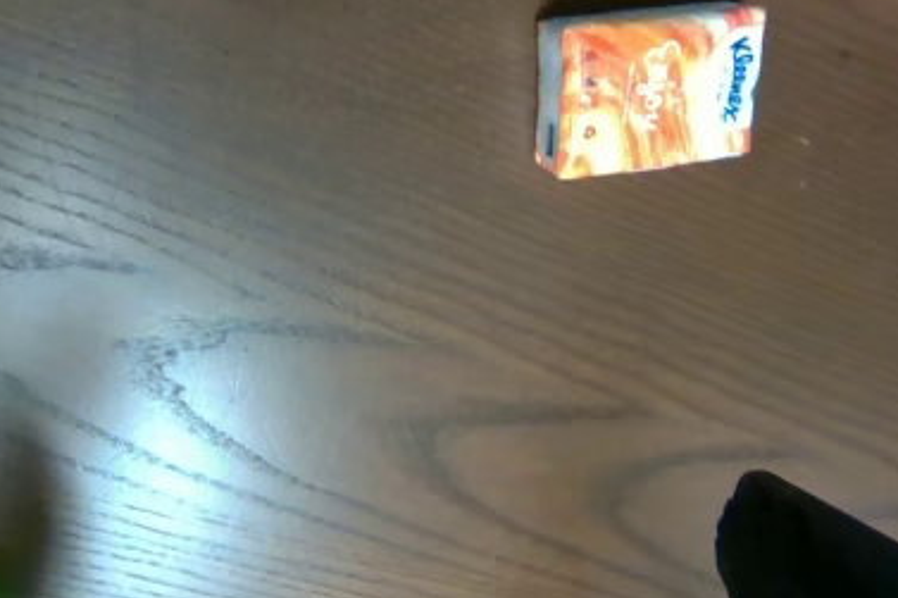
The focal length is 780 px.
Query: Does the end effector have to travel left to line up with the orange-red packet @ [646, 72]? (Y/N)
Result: N.
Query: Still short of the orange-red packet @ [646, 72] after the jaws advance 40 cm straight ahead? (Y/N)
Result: N.
